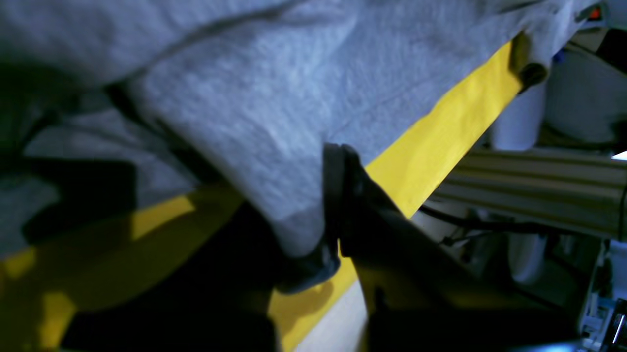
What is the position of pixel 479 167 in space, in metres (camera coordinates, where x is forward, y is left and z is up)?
(0.337, -0.204, 0.015)

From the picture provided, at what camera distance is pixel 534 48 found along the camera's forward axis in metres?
0.269

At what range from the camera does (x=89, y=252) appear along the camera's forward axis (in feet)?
0.239

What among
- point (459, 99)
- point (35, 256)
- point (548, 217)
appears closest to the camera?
point (35, 256)

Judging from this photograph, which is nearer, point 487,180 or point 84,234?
point 84,234

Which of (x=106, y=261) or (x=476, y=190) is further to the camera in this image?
(x=476, y=190)

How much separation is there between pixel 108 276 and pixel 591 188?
1.231ft

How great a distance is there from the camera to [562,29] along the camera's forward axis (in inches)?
10.68

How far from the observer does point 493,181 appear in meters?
0.318

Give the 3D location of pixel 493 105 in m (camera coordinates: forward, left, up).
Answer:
(0.263, -0.174, 0.073)

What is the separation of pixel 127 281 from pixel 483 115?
285 millimetres

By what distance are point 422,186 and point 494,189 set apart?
0.608 ft

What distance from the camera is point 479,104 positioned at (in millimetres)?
240

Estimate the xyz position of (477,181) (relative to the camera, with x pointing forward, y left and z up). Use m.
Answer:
(0.330, -0.198, -0.003)

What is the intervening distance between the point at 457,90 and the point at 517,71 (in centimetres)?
14.2

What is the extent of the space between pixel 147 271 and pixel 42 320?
0.026 m

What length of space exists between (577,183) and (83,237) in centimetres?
37.9

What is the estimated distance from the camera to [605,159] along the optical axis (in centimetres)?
27.3

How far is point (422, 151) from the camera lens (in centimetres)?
18.6

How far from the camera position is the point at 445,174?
0.214 metres

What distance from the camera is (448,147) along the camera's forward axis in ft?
0.691

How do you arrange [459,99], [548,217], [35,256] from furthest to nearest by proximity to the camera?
[548,217] > [459,99] > [35,256]

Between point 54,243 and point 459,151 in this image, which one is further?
point 459,151
